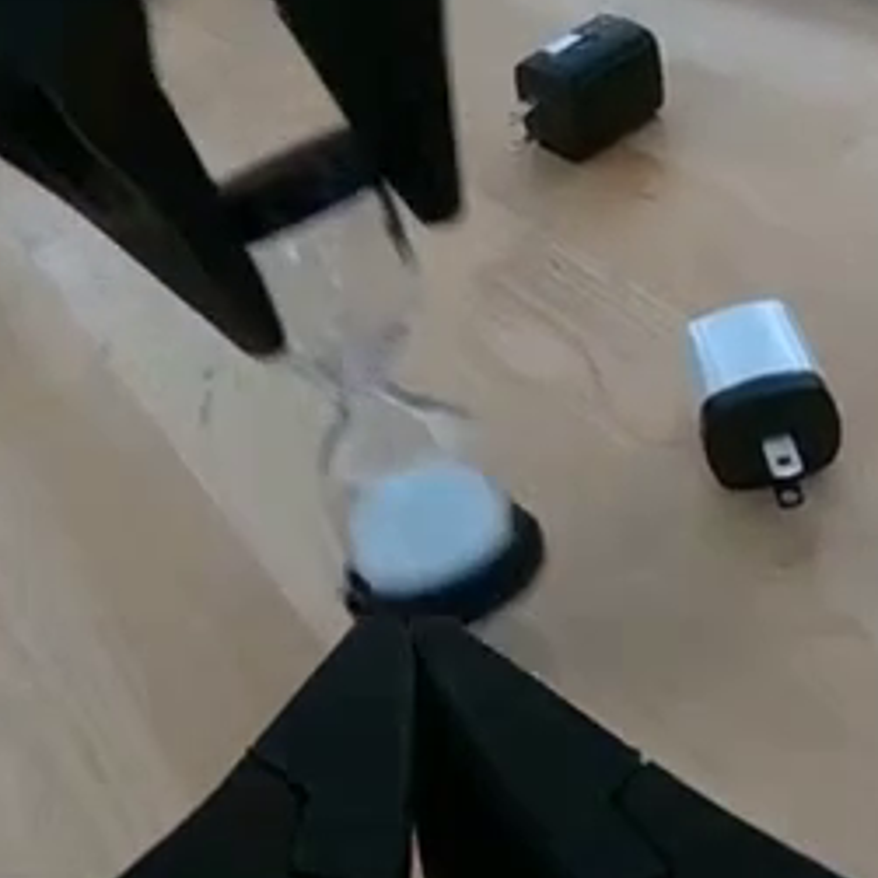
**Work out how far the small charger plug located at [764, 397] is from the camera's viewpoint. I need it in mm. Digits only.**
254

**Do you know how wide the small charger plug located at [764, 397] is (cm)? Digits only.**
2.8

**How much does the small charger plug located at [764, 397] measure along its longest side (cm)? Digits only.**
4.9

